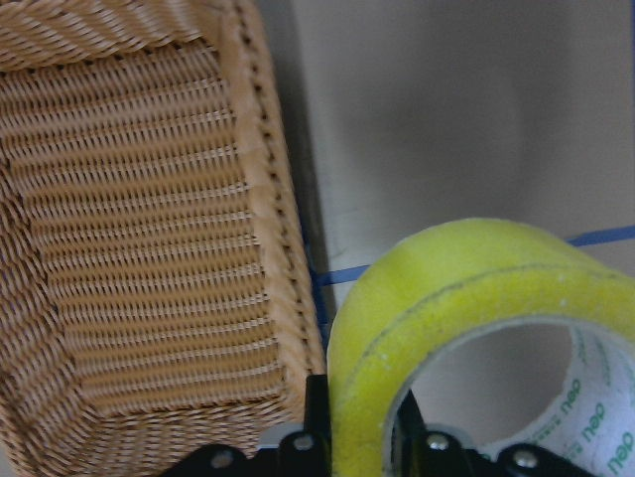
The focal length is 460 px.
nearest pick (pixel column 293, row 121, pixel column 426, row 350)	pixel column 426, row 350
depth difference (pixel column 190, row 348 farther than pixel column 574, row 453)	20 centimetres
range to pixel column 472, row 16	29 centimetres
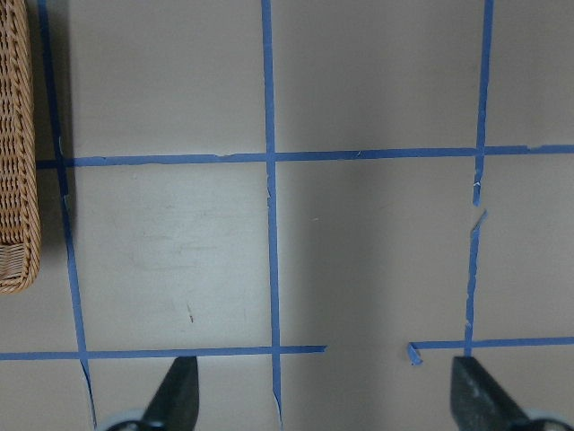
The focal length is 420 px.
range to pixel column 159, row 359	52 centimetres
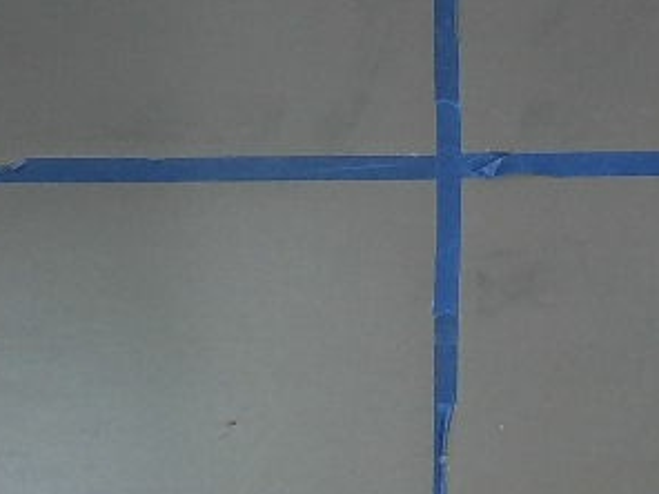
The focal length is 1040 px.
range to pixel column 306, row 47	43 centimetres
